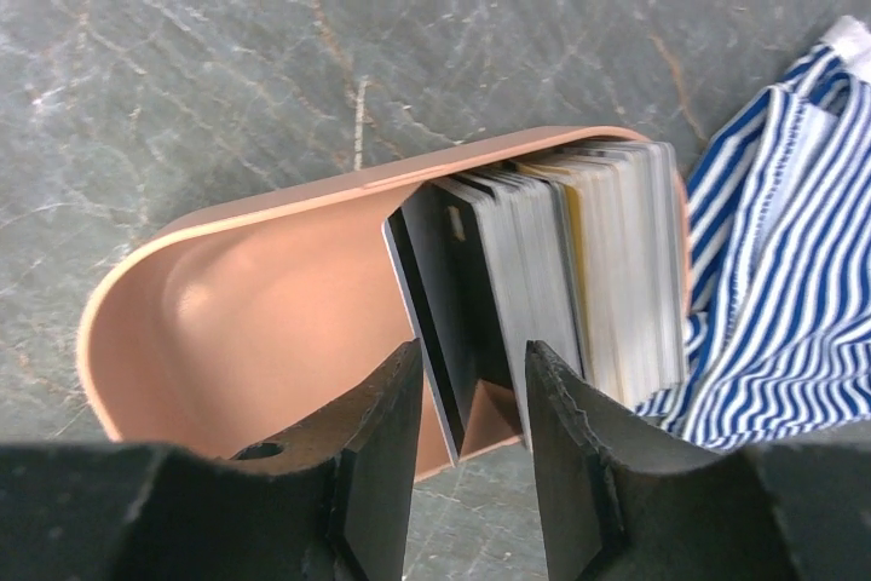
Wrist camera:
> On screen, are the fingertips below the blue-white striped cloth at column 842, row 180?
Yes.
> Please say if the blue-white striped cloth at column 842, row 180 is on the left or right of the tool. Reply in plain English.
With the gripper as reference, the blue-white striped cloth at column 842, row 180 sits to the right.
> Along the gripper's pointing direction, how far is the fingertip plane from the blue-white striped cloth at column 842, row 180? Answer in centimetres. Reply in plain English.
Measured along the approach axis, the fingertips are short of the blue-white striped cloth at column 842, row 180 by 9.5 cm.
